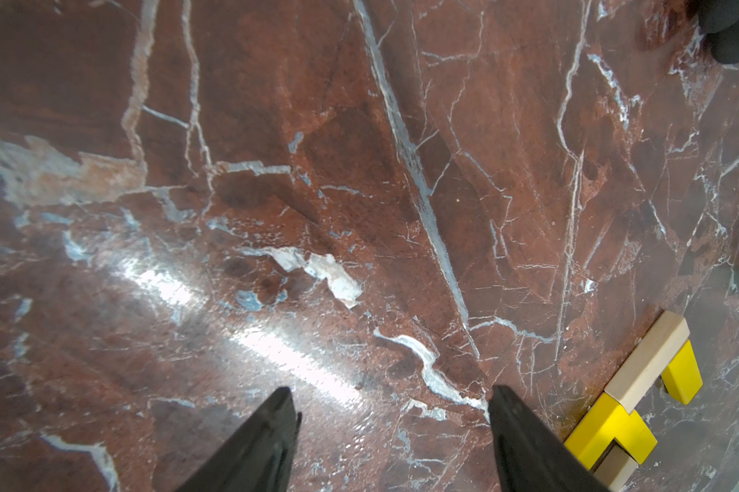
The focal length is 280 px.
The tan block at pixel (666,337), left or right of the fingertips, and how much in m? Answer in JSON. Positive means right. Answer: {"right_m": 0.238}
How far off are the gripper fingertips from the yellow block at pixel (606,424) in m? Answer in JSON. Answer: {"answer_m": 0.249}
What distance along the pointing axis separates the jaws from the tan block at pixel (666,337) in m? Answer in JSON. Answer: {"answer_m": 0.117}
